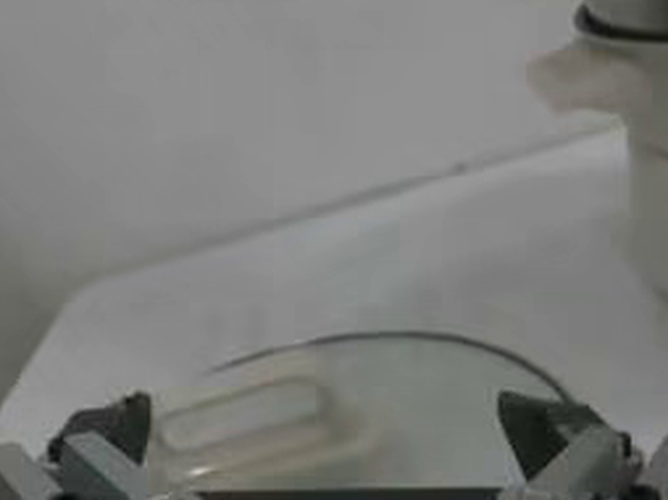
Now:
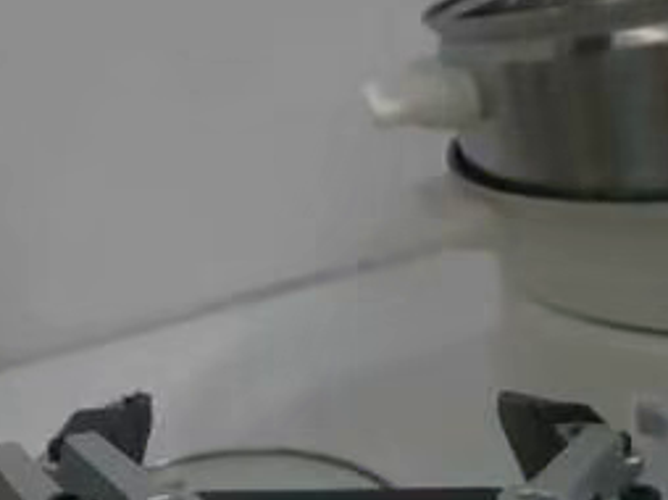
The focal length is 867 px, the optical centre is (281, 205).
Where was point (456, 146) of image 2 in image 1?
[585, 11]
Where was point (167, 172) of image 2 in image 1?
[259, 76]
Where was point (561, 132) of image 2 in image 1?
out of view
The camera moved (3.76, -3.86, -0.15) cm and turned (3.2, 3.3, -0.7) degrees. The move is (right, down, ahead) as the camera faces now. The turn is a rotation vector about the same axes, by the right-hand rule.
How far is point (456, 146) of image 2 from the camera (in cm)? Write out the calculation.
Same point in image 1: (585, 11)
Lens distortion: small
Without the rotation = (585, 11) rotated by (-3.2, -3.3, 0.7) degrees = (529, 68)
Disparity in y = 68 - 146 = -78 px
Pixels from centre = 68 - 205 = -137 px
Depth = (focal length * move down - pixels from centre * move ahead) / disparity = (867 * (-3.86) - (-137) * (-0.15)) / (-78) = (-3346.62 - 20.55) / (-78) = -3367.17 / (-78) = 43.2 cm
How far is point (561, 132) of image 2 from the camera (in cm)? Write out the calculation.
Same point in image 1: out of view, so can't triangulate
Depth by eye ~ 33.2 cm
